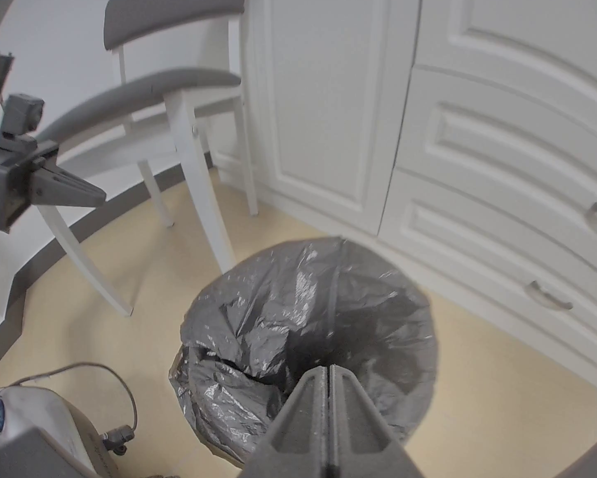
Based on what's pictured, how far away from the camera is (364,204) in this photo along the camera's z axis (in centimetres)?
48.0

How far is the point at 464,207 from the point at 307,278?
316 millimetres

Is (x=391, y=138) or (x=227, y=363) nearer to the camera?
(x=227, y=363)

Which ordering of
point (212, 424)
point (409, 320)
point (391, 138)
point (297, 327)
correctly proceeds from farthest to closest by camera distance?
point (391, 138) → point (297, 327) → point (409, 320) → point (212, 424)

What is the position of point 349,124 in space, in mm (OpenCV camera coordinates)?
(98, -234, 402)

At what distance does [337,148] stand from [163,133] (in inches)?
13.55

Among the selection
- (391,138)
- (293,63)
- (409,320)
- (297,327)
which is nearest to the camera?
(409,320)

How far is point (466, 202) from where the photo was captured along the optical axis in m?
0.307

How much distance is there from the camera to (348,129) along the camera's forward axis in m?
0.410

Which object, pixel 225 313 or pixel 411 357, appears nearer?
pixel 411 357

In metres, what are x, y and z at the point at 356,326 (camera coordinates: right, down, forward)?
(0.062, 0.095, 0.214)

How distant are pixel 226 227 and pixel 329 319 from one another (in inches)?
22.57

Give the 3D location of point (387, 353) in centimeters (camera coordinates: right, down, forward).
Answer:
(8.0, 10.5, 16.8)

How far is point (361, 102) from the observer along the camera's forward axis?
0.358 metres

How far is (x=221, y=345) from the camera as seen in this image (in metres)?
0.165

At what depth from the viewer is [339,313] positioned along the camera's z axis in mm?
226

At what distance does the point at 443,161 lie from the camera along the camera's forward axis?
0.306m

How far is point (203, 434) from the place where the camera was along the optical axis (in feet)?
0.434

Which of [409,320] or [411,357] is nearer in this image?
[411,357]

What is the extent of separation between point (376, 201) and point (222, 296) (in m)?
0.378

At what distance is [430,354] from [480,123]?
1.088 ft

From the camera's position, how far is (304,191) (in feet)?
1.975

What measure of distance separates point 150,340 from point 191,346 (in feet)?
1.244
